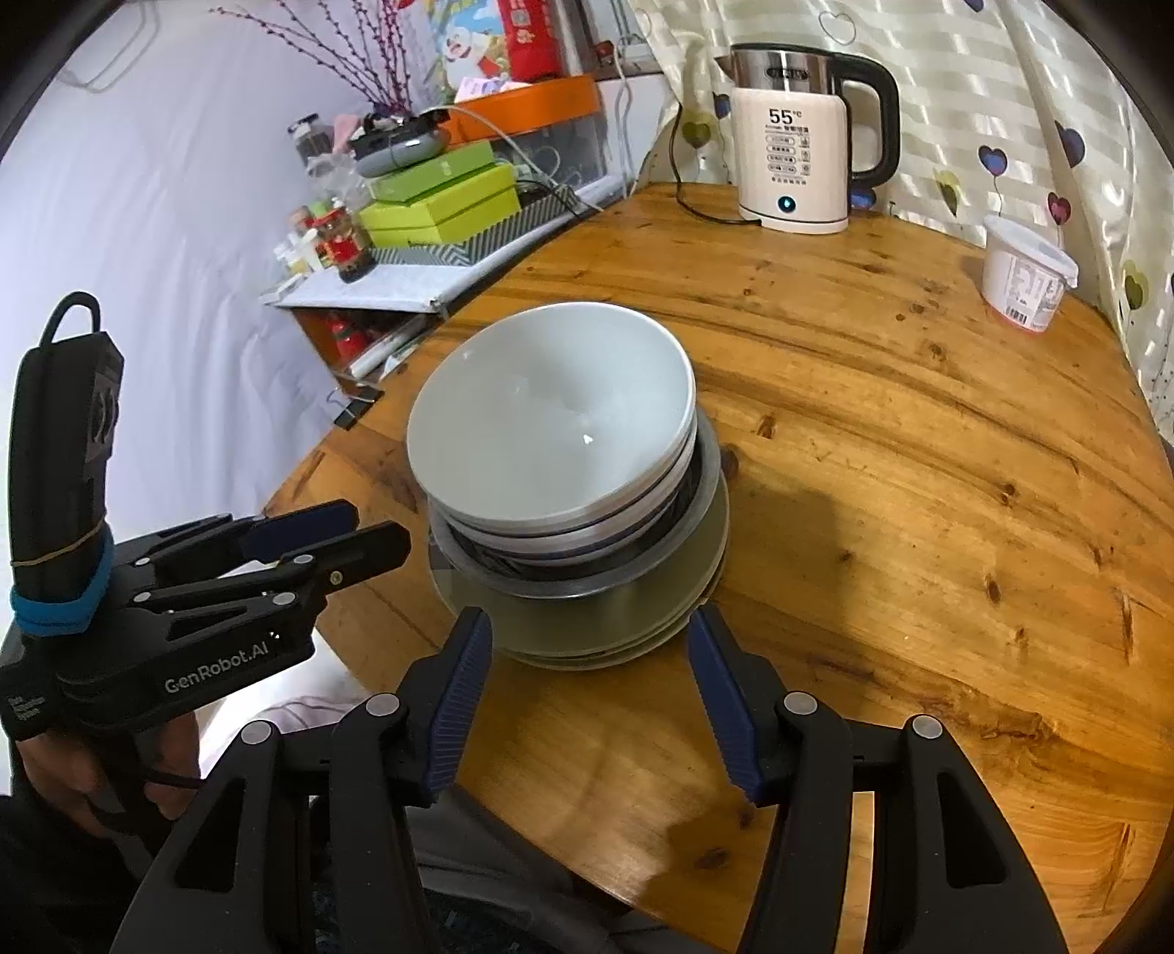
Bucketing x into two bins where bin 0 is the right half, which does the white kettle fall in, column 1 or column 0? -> column 0
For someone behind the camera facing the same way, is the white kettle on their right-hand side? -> yes
